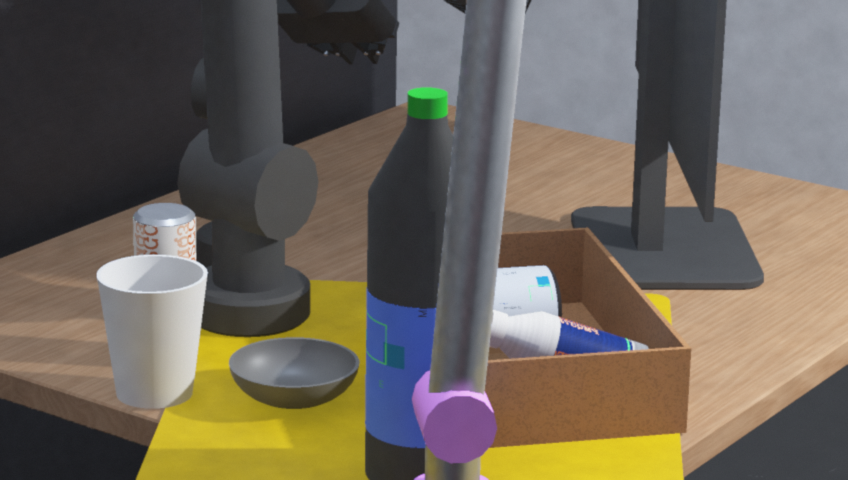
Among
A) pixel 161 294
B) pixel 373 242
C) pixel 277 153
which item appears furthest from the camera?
pixel 277 153

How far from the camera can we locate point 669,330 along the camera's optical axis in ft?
6.743

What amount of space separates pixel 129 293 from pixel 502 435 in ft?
1.066

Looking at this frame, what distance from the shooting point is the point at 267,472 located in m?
1.955

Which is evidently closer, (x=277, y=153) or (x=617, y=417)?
(x=617, y=417)

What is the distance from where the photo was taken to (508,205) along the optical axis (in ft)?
8.487

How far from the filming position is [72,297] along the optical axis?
231.3 cm

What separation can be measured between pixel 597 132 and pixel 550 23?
25.0 cm

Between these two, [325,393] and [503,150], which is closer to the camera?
[503,150]

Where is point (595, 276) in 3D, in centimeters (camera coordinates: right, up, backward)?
(15.6, -3.3, -226.0)

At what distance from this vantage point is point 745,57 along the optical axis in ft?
16.554

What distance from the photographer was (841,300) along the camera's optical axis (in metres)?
2.342

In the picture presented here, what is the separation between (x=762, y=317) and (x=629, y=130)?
9.488ft

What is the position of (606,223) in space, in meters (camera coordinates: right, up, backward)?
(0.185, 0.017, -2.508)

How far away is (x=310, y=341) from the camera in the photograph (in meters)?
2.133

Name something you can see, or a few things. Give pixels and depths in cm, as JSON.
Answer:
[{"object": "monitor", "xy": [692, 135], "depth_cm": 225.5}]

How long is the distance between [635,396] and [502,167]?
0.339 m

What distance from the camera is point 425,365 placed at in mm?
1885
